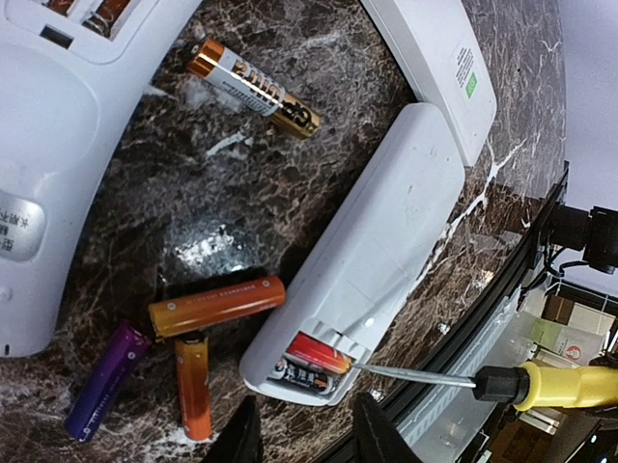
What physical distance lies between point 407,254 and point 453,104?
70 millimetres

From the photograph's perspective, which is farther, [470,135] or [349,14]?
[470,135]

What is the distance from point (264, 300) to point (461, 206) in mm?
150

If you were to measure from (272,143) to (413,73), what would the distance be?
0.235ft

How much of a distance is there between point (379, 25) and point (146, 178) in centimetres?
10.2

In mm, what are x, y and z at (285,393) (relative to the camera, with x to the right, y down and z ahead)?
(-6, 59, 112)

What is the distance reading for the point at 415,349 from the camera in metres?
0.203

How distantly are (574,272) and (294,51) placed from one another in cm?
79.4

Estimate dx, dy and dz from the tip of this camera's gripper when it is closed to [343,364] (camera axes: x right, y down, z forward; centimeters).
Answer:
(1.5, 0.0, 3.5)

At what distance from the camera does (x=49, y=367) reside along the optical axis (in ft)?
0.231

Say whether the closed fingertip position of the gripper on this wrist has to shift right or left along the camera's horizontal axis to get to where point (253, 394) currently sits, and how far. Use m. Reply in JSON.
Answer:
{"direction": "left", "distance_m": 0.021}

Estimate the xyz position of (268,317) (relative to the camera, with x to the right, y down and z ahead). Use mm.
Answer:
(-11, 31, 116)

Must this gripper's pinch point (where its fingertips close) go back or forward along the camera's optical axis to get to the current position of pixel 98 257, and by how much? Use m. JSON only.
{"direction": "back", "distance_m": 0.017}

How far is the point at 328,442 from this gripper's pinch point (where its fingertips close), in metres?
0.105

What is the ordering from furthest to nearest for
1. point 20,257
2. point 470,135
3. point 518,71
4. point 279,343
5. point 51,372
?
point 518,71, point 470,135, point 279,343, point 51,372, point 20,257

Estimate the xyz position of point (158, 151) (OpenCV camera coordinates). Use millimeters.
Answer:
(-37, -21, 79)

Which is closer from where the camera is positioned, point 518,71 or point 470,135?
point 470,135

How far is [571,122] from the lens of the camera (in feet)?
1.487

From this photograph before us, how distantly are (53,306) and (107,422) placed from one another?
0.052 m

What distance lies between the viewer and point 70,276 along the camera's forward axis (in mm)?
71

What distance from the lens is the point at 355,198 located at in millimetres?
114

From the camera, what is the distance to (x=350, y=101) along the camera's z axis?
0.115m

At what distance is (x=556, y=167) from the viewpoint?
1.345 ft

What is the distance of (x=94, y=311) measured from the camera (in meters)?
0.077

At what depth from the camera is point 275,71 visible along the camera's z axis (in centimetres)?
9.4

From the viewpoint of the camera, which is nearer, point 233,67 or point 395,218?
point 233,67

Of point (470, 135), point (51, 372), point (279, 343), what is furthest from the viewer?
point (470, 135)
